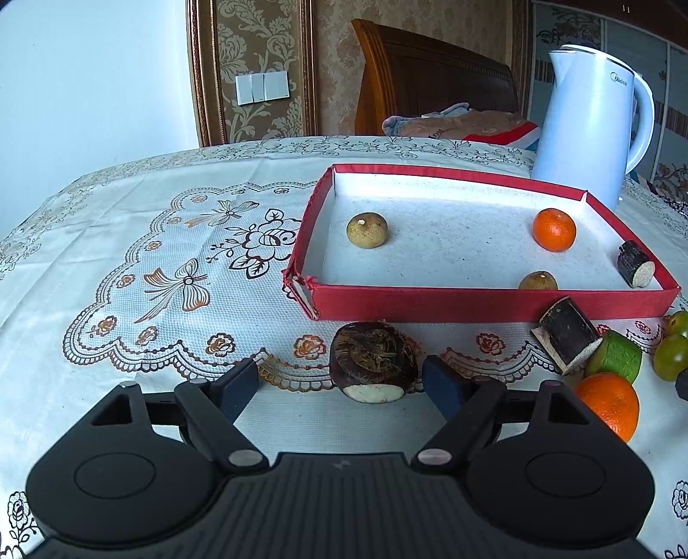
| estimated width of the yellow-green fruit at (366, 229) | 30 mm |
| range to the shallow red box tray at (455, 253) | 246 mm |
